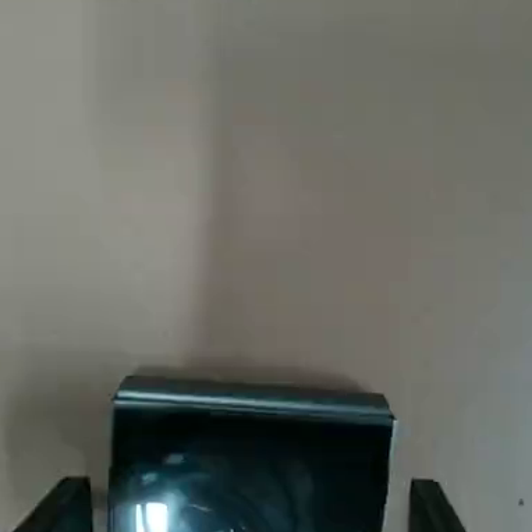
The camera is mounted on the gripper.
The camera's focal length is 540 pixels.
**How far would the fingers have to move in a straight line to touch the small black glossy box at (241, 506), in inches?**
From the fingertips, the distance to the small black glossy box at (241, 506) comes to 1.0 inches.

